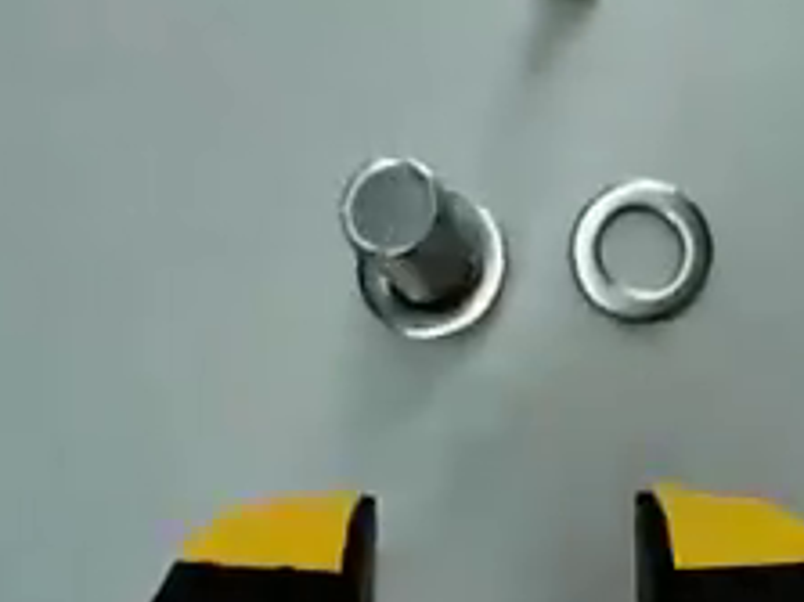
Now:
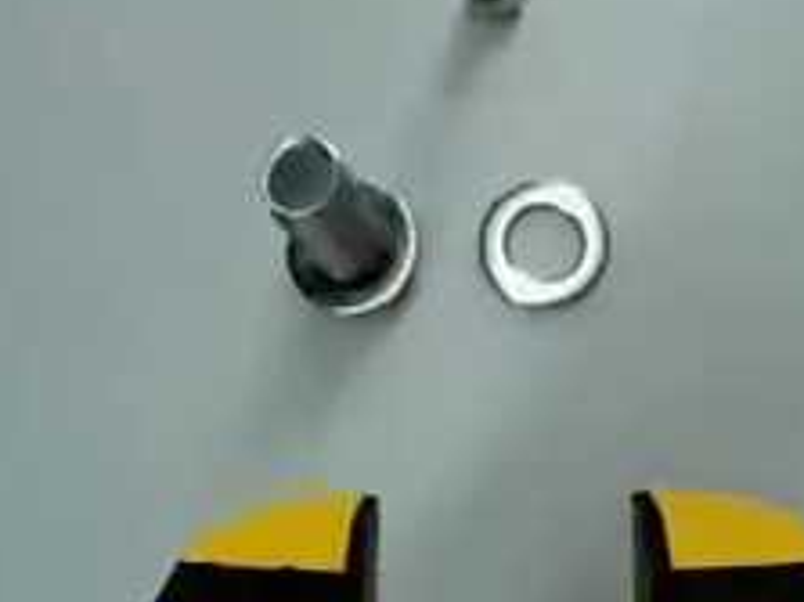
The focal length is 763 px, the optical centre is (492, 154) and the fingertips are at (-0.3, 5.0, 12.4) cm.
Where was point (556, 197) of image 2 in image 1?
[652, 197]
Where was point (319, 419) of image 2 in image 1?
[397, 447]
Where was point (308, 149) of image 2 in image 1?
[400, 174]
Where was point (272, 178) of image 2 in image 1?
[355, 207]
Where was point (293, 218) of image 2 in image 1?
[382, 254]
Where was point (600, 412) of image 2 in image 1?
[696, 421]
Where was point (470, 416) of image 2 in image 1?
[565, 438]
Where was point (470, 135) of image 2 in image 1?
[553, 129]
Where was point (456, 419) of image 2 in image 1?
[550, 443]
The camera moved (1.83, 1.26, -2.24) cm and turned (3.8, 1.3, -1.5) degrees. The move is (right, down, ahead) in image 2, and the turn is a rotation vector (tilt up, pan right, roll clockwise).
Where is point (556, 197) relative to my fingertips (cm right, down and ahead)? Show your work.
Same point in image 1: (652, 197)
Lens distortion: small
With the camera's turn undone = (652, 197) rotated by (-3.8, -1.3, 1.5) degrees = (633, 252)
Shift in x = 633 - 556 = 77 px
Pixels from centre = 633 - 492 = 141 px
Depth = (focal length * move right - pixels from centre * move ahead) / shift = (763 * 1.83 - 141 * (-2.24)) / 77 = (1396.29 - (-315.84)) / 77 = 1712.13 / 77 = 22.2 cm
Right of the camera = (x - centre x) * depth / focal length = (556 - 492) * 22.2 / 763 = 1.9 cm
Down from the camera = (y - centre y) * depth / focal length = (197 - 154) * 22.2 / 763 = 1.3 cm
From the fingertips = (right, down, depth) - fingertips = (1.9, 1.3, 22.2) - (-0.3, 5.0, 12.4) = (2.2, -3.7, 9.8) cm
Between the fingers? no
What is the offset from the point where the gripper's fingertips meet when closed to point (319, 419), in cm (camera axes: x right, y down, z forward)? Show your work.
Same point in image 1: (397, 447)
Lens distortion: significant, but it mostly cancels in the depth
With the camera's turn undone = (397, 447) rotated by (-3.8, -1.3, 1.5) degrees = (368, 505)
Shift in y = 505 - 419 = 86 px
Pixels from centre = 505 - 154 = 351 px
Depth = (focal length * move down - pixels from centre * move ahead) / shift = (763 * 1.26 - 351 * (-2.24)) / 86 = (961.38 - (-786.24)) / 86 = 1747.62 / 86 = 20.3 cm
Right of the camera: about -4.9 cm
Down from the camera: about 7.5 cm
From the fingertips = (right, down, depth) - fingertips = (-4.9, 7.5, 20.3) - (-0.3, 5.0, 12.4) = (-4.6, 2.5, 7.9) cm
Between the fingers? no
